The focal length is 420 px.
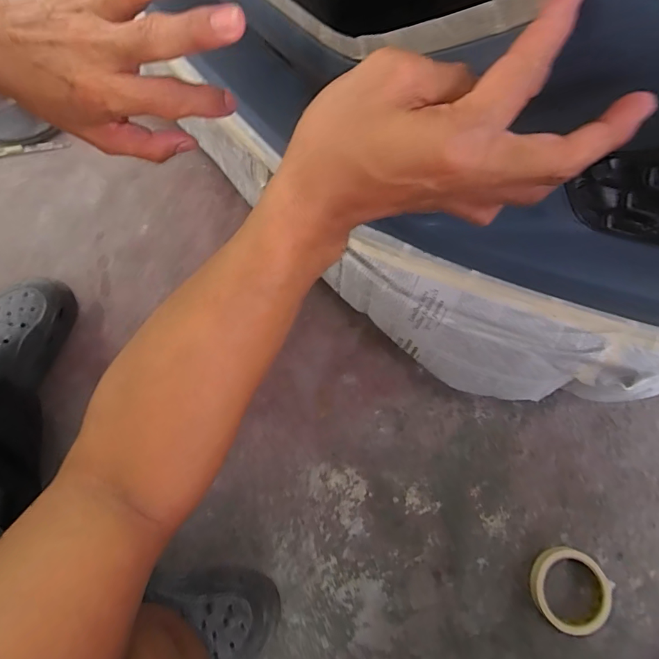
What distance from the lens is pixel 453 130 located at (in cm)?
17.8

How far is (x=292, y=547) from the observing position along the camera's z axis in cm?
56.7

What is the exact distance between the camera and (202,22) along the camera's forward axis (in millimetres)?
206

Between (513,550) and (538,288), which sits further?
(513,550)

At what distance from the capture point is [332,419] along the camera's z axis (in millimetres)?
612

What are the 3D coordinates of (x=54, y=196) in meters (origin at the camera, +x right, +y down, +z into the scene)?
(-0.446, -0.215, 0.686)

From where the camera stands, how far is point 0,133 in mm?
692

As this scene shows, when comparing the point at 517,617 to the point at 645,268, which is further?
the point at 517,617

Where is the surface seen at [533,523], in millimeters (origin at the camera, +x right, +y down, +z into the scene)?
(277, 263, 576)

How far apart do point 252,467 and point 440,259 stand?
0.379m

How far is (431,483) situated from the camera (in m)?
0.594

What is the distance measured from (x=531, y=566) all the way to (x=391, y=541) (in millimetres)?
185

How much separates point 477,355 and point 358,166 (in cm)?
35.1

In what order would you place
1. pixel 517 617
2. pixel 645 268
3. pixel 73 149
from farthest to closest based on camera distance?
pixel 73 149, pixel 517 617, pixel 645 268

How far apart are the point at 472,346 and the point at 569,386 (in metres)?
0.168

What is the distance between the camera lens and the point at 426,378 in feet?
2.054

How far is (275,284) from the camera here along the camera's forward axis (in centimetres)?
22.8

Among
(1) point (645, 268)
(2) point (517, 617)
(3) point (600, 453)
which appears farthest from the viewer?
(3) point (600, 453)

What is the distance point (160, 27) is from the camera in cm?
21.1

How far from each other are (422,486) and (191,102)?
1.752 ft

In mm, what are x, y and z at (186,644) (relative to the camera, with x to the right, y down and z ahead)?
(-98, 215, 290)

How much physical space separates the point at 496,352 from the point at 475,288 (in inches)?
3.10
